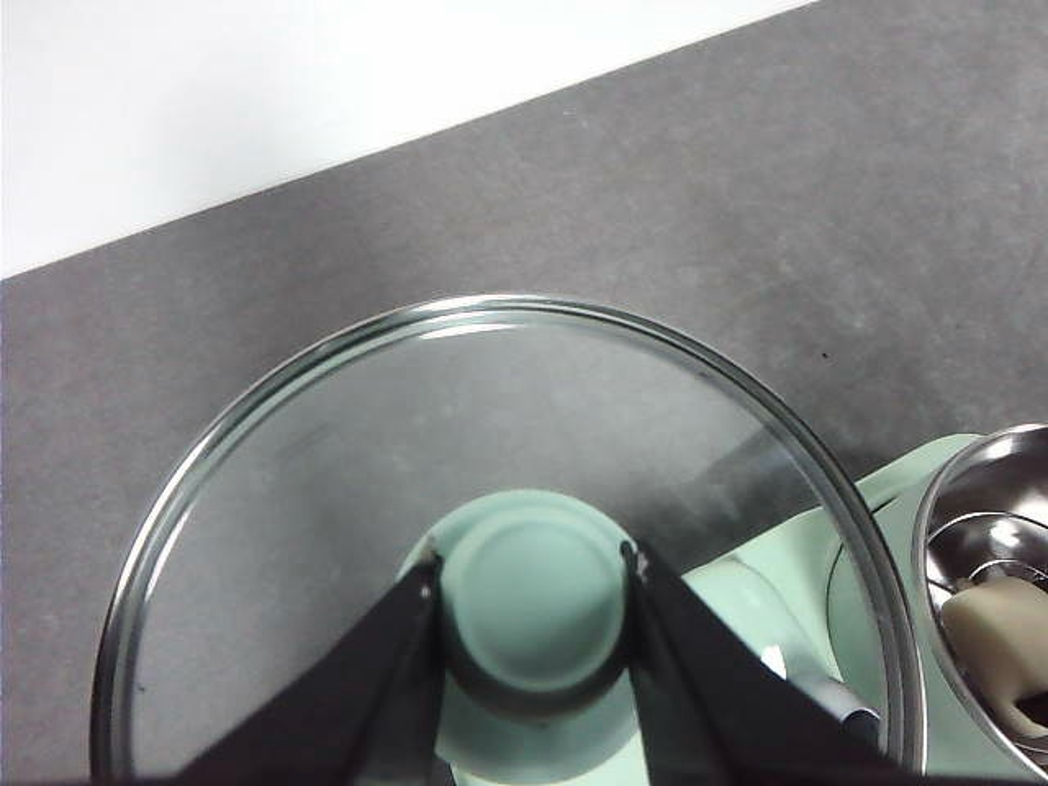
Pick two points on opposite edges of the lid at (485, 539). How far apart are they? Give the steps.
Physical span ~ 14.9 cm
Edge pixels: (136, 539), (878, 539)
Span in the image = 878 - 136 = 742 px
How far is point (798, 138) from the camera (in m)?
0.592
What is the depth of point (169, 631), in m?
0.403
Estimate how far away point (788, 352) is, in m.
0.506
